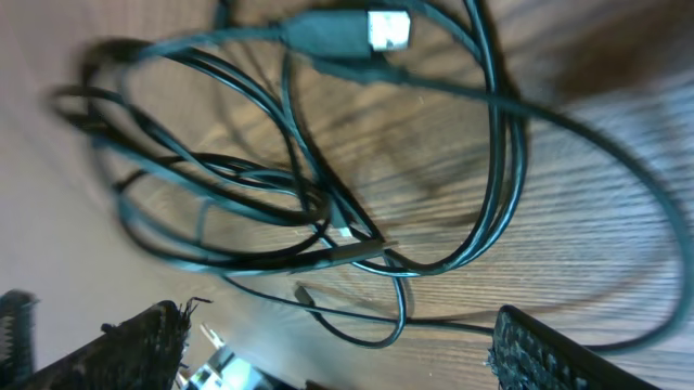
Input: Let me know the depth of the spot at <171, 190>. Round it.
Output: 14 inches
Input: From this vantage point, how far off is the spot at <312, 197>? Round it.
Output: 8 inches
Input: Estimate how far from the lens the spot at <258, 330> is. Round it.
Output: 20 inches
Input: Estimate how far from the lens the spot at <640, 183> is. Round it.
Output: 4 inches
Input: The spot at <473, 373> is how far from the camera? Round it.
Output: 9 inches
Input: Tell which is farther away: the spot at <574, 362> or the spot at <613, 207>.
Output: The spot at <613, 207>
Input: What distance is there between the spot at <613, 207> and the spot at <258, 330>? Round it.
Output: 19 inches
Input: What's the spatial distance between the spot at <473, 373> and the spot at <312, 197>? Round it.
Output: 6 inches
